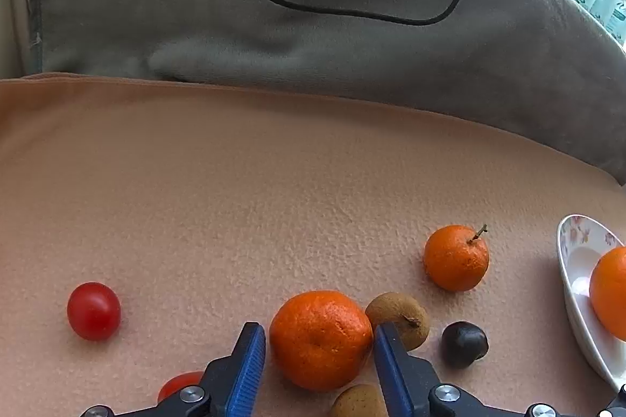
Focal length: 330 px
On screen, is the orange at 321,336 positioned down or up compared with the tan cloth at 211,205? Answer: down
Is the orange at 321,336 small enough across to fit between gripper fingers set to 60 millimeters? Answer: yes
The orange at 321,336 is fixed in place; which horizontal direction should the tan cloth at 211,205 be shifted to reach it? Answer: right
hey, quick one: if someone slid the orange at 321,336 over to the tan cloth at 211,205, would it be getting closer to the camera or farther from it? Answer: farther
